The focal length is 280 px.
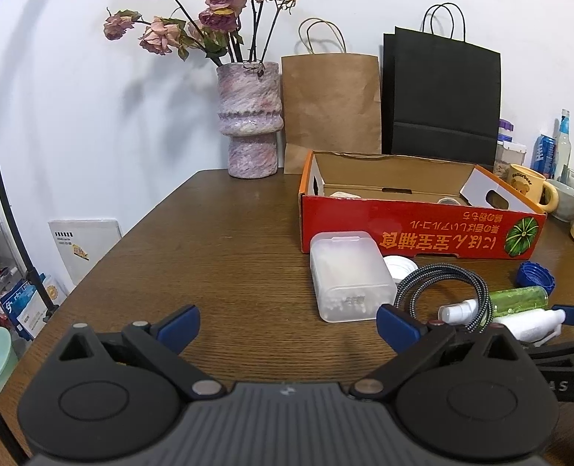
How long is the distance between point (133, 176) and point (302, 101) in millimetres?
535

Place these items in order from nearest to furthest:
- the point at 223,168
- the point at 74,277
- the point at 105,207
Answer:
the point at 223,168 < the point at 105,207 < the point at 74,277

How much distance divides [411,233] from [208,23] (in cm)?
44.8

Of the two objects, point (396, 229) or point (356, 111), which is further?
point (356, 111)

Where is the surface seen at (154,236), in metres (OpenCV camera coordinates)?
(-0.192, 0.004, 0.369)

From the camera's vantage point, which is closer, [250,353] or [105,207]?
[250,353]

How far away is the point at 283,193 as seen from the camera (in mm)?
494

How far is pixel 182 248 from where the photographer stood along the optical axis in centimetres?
34.0

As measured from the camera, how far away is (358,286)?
0.212m

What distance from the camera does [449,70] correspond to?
41.7 cm

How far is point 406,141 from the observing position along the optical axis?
50.0 centimetres

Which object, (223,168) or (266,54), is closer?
(266,54)

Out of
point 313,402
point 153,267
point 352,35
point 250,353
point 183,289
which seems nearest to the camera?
point 313,402

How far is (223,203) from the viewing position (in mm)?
465

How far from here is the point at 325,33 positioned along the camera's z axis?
507mm

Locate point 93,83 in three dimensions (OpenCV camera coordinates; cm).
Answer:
(-58.0, -45.1, 58.6)

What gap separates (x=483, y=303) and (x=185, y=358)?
0.801 ft

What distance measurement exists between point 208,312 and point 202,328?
2.0 centimetres

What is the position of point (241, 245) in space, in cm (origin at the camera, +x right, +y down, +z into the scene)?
(-5.6, 1.5, 34.3)

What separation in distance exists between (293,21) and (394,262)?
57.1cm

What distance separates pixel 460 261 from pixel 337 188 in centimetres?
27.2

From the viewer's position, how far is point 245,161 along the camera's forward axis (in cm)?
55.8

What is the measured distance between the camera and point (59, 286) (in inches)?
40.00
